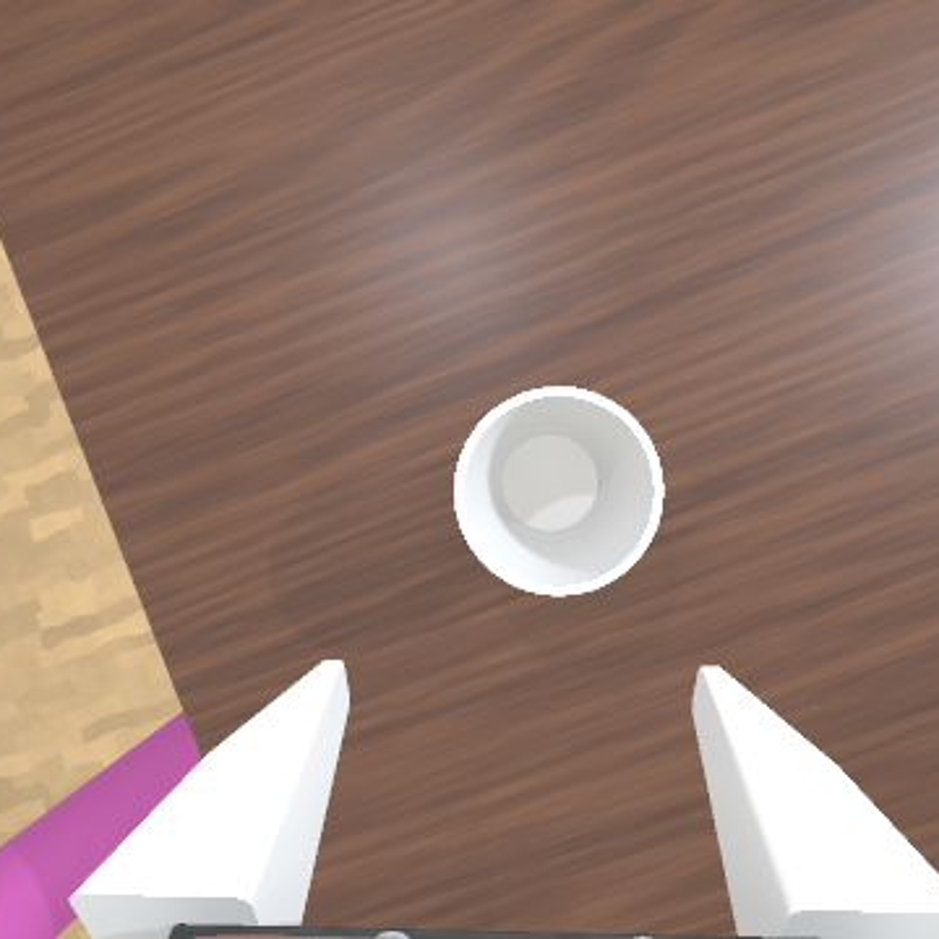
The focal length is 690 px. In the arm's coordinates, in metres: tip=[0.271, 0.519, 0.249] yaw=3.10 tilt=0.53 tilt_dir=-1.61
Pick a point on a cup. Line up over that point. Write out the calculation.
Cup: pixel (559, 491)
Going straight down, the gripper lands at: (521, 568)
Error right in the image: about 0.016 m
Error up in the image: about 0.035 m
Image right, in the arm's axes = (cos(yaw), sin(yaw)) = (cos(3.10), sin(3.10)) = (-0.999, 0.042)
Image up, in the arm's axes = (-sin(yaw), cos(yaw)) = (-0.042, -0.999)
Move = error right * image right + error up * image up = 0.016 * (-0.999, 0.042) + 0.035 * (-0.042, -0.999) = (-0.017, -0.034) m
New position = tip + move = (0.271, 0.519) + (-0.017, -0.034) = (0.254, 0.485) m
Distance to move = sqrt((-0.017)^2 + (-0.034)^2) = 0.038 m
Lined up before the move (within 0.02 m)? 0.038 >= 0.02, so no
